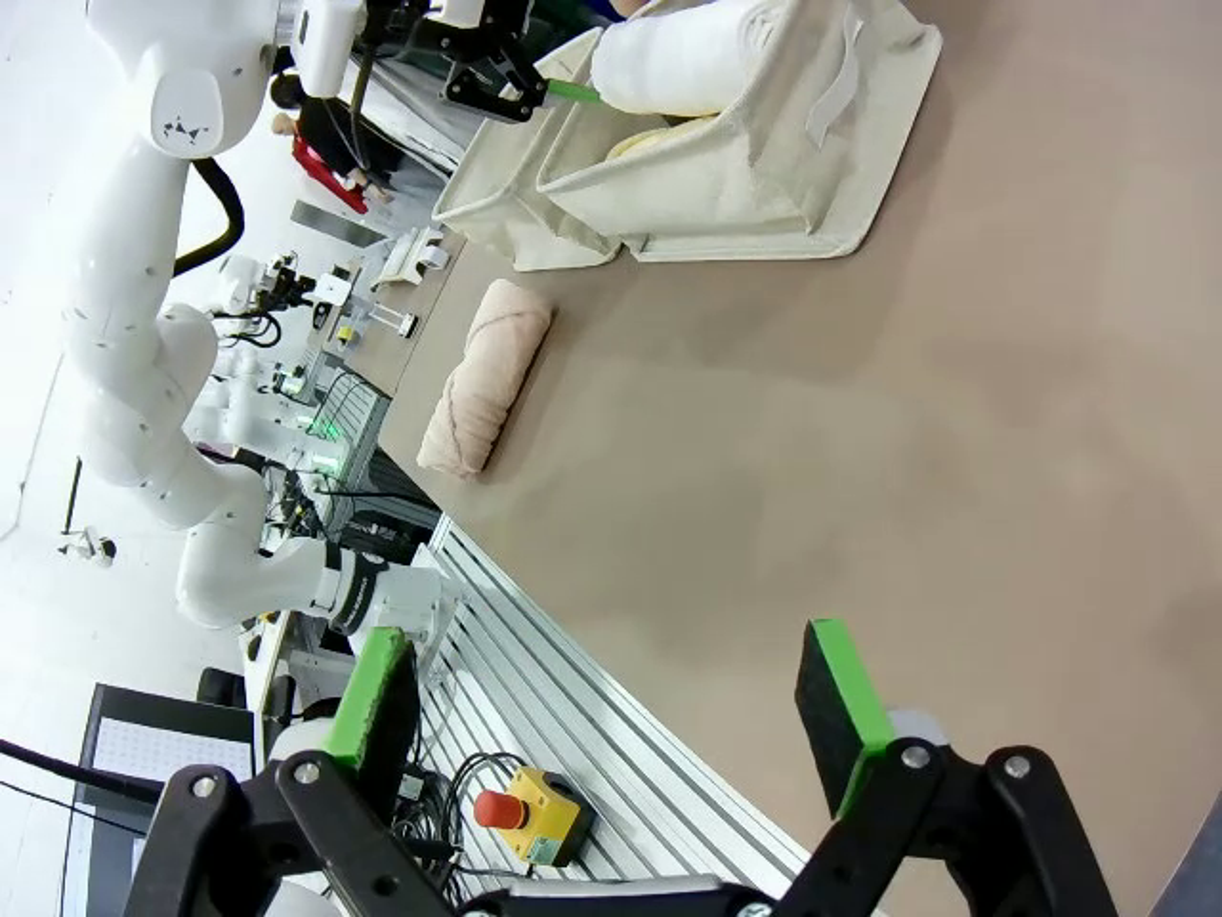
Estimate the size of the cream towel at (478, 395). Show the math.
Real span ≈ 20.7 cm
Edges: (445, 470), (525, 291)
Span in the image = √((525 − 445)² + (470 − 291)²) = 196 px
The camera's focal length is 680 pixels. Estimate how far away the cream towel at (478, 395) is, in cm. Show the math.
Distance = focal length × real span ÷ span in the image = 680 × 20.7 ÷ 196 = 71.8 cm
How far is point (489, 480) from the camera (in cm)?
71.7
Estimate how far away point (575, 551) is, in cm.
54.3
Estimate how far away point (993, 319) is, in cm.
31.0
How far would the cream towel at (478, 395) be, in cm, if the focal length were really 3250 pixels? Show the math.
Distance = focal length × real span ÷ span in the image = 3250 × 20.7 ÷ 196 = 343.2 cm
